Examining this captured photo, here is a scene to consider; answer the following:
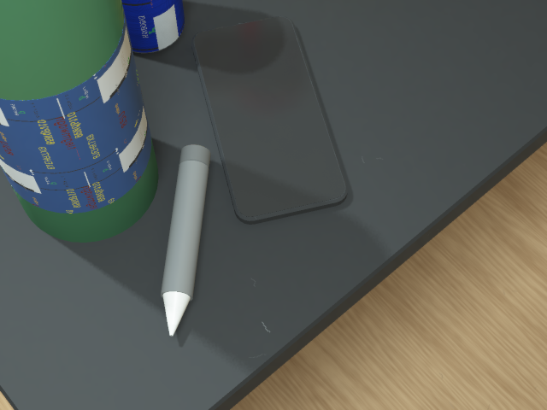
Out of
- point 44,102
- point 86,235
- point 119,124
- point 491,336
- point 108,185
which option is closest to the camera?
point 44,102

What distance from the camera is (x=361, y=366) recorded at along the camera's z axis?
121.3 cm

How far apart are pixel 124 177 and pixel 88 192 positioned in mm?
22

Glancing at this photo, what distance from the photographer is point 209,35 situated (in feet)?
1.979

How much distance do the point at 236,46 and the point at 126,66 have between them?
0.569ft

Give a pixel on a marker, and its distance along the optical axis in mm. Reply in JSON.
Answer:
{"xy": [185, 232], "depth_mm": 524}

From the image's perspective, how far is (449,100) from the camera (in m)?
0.591

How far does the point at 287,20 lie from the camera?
610mm

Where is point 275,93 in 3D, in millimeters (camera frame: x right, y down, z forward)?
(1, -73, 582)

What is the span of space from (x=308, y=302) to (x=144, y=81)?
7.54 inches

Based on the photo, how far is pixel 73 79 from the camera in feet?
1.316

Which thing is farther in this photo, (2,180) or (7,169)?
(2,180)

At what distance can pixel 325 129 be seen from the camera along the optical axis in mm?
570

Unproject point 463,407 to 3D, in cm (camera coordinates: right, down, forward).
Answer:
(25.6, 27.3, 118.9)

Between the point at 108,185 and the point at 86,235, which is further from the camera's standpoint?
the point at 86,235

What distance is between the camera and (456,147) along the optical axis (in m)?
0.574

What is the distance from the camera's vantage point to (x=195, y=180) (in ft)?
1.772

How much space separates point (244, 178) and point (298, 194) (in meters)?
0.036
